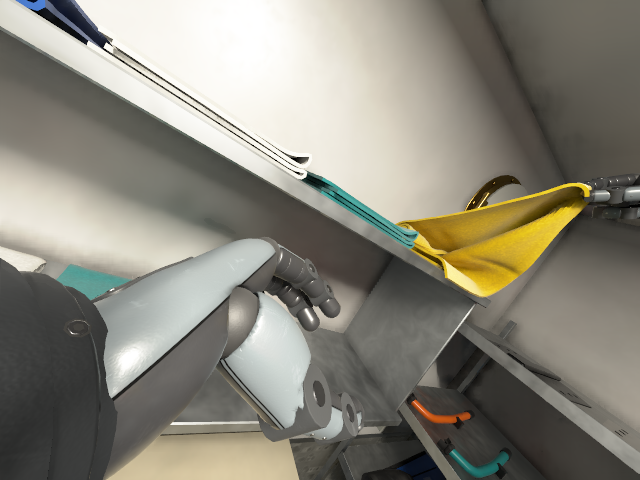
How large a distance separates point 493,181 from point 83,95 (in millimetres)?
1072

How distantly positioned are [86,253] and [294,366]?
571 mm

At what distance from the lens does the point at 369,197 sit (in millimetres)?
657

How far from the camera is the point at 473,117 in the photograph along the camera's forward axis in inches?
27.32

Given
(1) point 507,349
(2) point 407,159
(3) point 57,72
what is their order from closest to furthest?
(3) point 57,72 → (2) point 407,159 → (1) point 507,349

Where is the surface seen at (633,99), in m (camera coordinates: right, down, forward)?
(0.771, -0.345, 0.585)

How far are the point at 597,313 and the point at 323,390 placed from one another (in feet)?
4.938

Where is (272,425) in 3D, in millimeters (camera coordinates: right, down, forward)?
(-18, 69, 88)

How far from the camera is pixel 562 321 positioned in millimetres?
1079

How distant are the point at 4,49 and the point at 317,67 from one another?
470 millimetres

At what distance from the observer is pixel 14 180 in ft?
1.249

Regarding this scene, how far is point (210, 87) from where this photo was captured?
17.06 inches

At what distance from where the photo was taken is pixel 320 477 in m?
1.003

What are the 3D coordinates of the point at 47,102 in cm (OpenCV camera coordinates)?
(-41.7, -21.0, 36.4)

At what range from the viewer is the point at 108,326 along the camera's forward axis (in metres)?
0.052

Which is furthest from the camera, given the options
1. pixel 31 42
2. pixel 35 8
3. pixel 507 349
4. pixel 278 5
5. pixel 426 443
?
pixel 507 349

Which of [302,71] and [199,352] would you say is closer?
[199,352]

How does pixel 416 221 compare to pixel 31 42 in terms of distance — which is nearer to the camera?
pixel 31 42

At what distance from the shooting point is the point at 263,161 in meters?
0.232

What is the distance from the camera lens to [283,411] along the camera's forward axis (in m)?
0.085

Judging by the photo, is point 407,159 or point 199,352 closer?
point 199,352

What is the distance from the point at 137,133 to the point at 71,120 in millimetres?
86

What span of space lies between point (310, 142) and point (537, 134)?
848 mm
